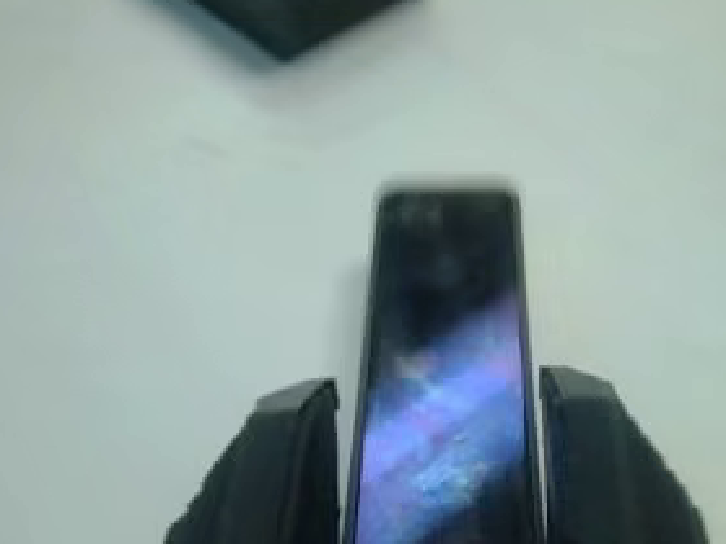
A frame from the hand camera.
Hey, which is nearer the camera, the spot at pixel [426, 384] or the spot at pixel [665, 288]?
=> spot at pixel [426, 384]
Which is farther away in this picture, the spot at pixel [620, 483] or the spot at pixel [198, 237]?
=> spot at pixel [198, 237]
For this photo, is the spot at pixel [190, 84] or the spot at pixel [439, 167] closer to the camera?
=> spot at pixel [439, 167]
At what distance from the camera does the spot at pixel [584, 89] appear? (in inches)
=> 7.7
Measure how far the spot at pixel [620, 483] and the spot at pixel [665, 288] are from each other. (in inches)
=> 3.1
